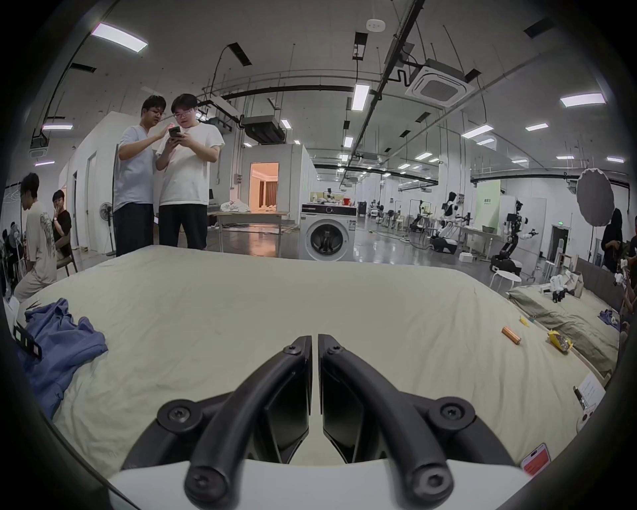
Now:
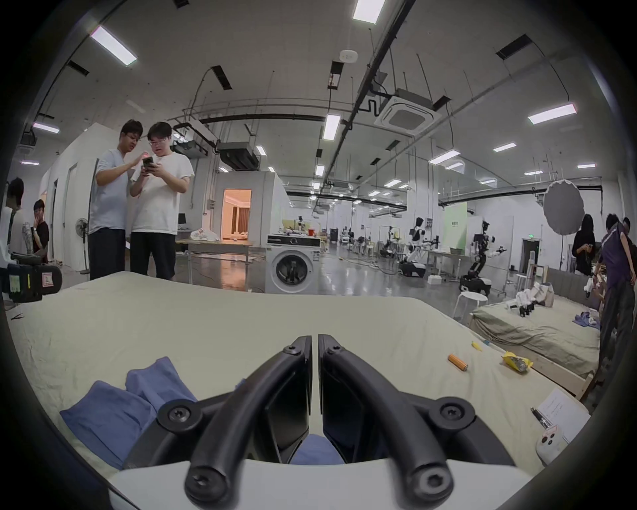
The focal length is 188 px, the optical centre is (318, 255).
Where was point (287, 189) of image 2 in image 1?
[314, 162]
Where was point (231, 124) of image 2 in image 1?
[254, 98]
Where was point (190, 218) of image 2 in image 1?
[217, 193]
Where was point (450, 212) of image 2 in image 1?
[482, 189]
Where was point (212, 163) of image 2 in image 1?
[236, 138]
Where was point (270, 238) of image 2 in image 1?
[304, 207]
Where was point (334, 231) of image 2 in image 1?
[363, 204]
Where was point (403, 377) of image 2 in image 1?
[466, 347]
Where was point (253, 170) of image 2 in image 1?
[279, 143]
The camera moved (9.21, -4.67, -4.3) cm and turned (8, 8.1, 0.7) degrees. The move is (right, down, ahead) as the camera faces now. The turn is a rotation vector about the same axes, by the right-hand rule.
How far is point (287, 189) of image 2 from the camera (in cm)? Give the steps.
Match in image 1: (314, 162)
Lens distortion: too large to triangulate
Depth ≈ 777.0 cm
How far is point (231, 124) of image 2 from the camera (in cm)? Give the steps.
Match in image 1: (254, 98)
Lens distortion: too large to triangulate
Depth ≈ 544.3 cm
